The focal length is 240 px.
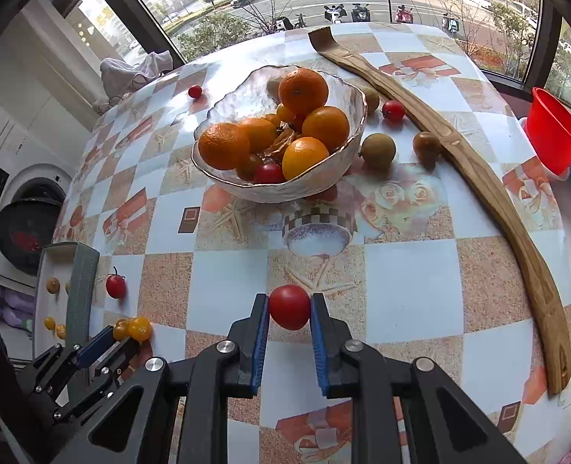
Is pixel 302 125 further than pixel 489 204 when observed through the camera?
Yes

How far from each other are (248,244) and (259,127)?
0.299ft

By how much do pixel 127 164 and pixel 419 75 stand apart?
0.400m

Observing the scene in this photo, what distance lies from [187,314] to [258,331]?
11.1 cm

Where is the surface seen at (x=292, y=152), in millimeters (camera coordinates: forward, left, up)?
(150, -5, 53)

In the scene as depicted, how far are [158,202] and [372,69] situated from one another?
269 mm

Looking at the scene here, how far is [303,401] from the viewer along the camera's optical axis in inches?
4.79

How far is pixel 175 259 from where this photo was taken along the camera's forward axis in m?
0.190

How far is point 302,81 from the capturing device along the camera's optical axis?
14.9 cm

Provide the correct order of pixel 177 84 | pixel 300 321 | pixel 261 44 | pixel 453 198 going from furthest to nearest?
pixel 177 84
pixel 261 44
pixel 453 198
pixel 300 321

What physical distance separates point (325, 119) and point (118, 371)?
249 millimetres

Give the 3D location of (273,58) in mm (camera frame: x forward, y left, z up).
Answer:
(271, 18, 248)

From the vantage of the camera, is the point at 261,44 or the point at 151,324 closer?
the point at 151,324

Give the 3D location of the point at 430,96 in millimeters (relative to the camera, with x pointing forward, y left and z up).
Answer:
(177, -145, 139)

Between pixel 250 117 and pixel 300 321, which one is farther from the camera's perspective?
pixel 250 117

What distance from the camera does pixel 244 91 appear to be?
183 mm

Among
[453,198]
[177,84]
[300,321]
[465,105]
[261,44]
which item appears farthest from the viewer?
[177,84]

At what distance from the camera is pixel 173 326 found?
0.167 meters

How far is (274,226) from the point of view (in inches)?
6.82

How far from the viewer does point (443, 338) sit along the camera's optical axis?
4.39 inches

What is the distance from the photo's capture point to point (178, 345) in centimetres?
16.0

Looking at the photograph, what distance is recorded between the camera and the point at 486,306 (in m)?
0.108
